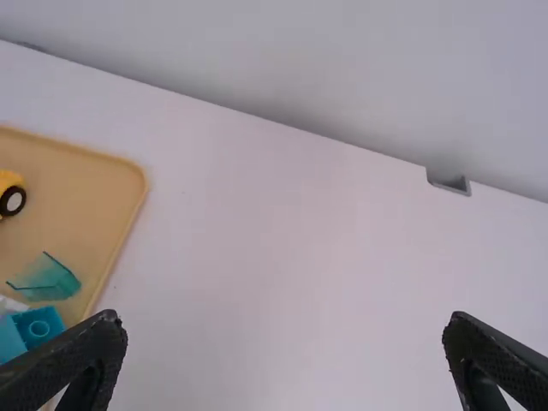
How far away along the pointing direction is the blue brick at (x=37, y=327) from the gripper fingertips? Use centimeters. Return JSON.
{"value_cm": 11.1}

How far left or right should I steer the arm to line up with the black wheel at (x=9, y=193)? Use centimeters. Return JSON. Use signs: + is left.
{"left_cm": 23.6}

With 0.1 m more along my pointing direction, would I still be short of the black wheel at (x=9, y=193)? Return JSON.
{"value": true}

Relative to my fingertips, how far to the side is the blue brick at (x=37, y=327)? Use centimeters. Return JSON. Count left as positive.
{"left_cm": 18.1}

